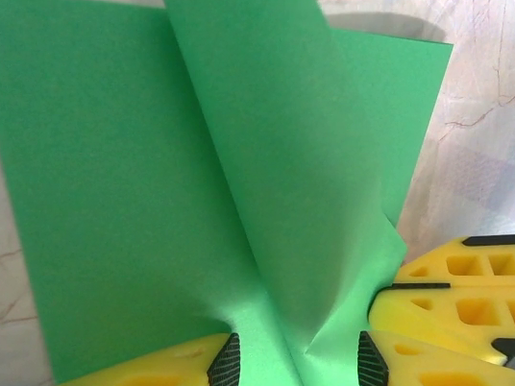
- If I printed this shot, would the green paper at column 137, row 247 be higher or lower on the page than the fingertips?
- The green paper at column 137, row 247 is higher in the shot.
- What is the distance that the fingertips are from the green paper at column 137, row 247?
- 5 cm, roughly.
